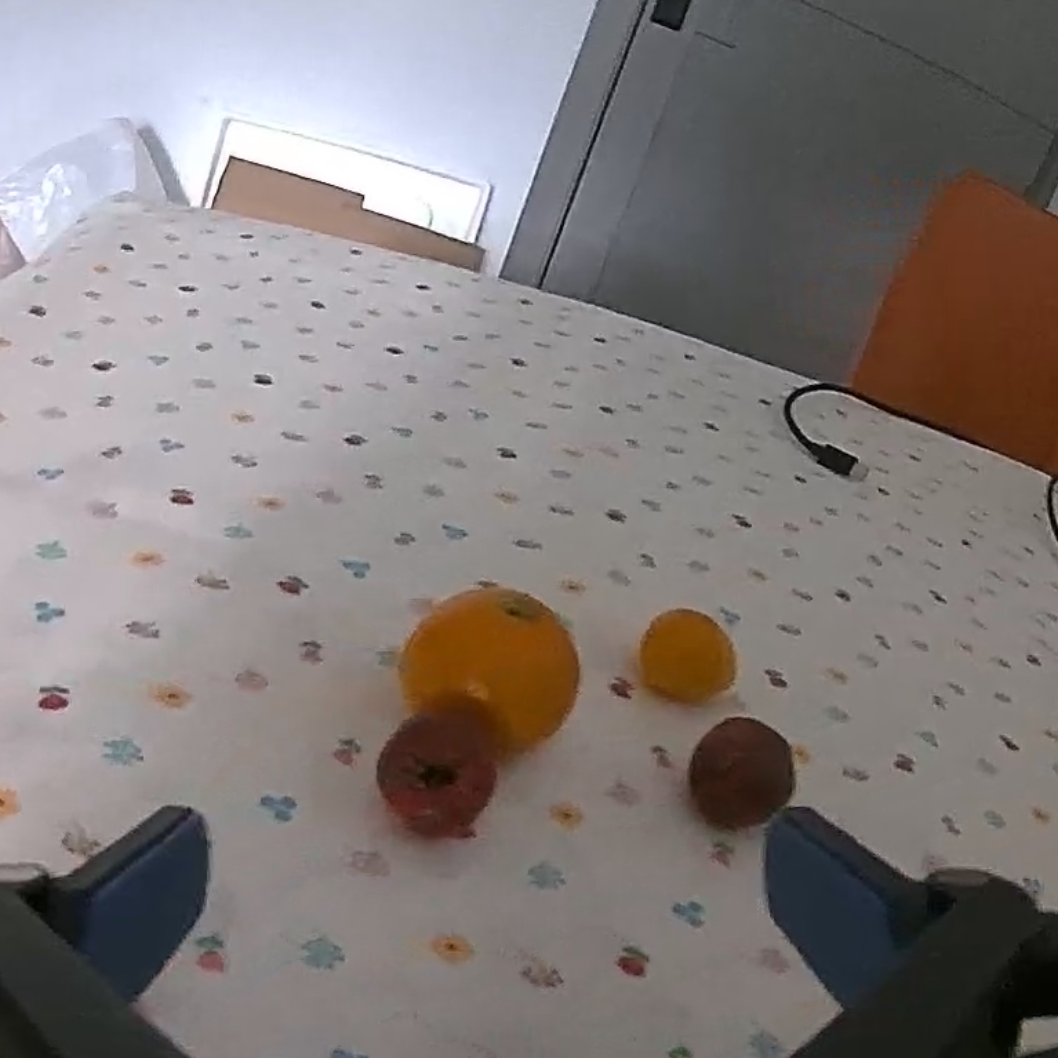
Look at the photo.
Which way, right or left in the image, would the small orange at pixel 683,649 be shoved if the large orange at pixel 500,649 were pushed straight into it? right
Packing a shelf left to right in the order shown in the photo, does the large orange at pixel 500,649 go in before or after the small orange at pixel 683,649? before
